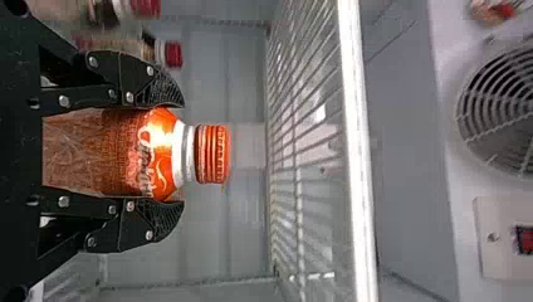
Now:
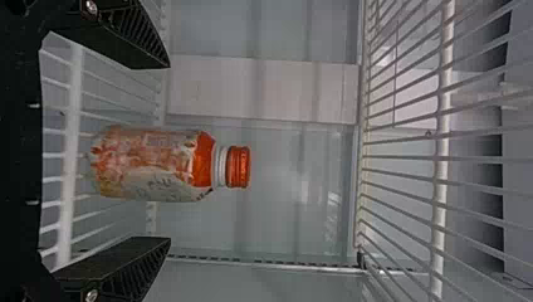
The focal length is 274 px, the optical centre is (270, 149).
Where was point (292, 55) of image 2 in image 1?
[215, 119]
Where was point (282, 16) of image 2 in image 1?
[206, 90]
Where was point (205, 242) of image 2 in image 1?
[152, 274]
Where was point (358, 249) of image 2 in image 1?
[274, 263]
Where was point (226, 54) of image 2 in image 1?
hidden
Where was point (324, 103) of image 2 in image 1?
[241, 154]
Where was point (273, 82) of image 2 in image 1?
hidden
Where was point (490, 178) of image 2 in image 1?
hidden
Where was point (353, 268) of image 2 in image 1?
[270, 277]
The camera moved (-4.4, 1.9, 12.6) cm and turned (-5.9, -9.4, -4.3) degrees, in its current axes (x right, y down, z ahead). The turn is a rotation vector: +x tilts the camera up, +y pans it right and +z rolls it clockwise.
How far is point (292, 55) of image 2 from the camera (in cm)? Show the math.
Same point in image 1: (215, 119)
Lens distortion: small
Without the rotation = (215, 119) rotated by (5.9, 9.4, 4.3) degrees = (264, 88)
Shift in y = 88 − 55 = 33 px
Pixels from centre = 88 − 149 = -61 px
Depth = (focal length × move down − pixels from centre × move ahead) ÷ shift = (274 × 1.9 − (-61) × 12.6) ÷ 33 = (520.6 − (-768.6)) ÷ 33 = 1289.2 ÷ 33 = 39.1 cm
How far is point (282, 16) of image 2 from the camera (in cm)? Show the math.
Same point in image 1: (206, 90)
Lens distortion: small
Without the rotation = (206, 90) rotated by (5.9, 9.4, 4.3) degrees = (257, 58)
Shift in y = 58 − 16 = 42 px
Pixels from centre = 58 − 149 = -91 px
Depth = (focal length × move down − pixels from centre × move ahead) ÷ shift = (274 × 1.9 − (-91) × 12.6) ÷ 42 = (520.6 − (-1146.6)) ÷ 42 = 1667.2 ÷ 42 = 39.7 cm
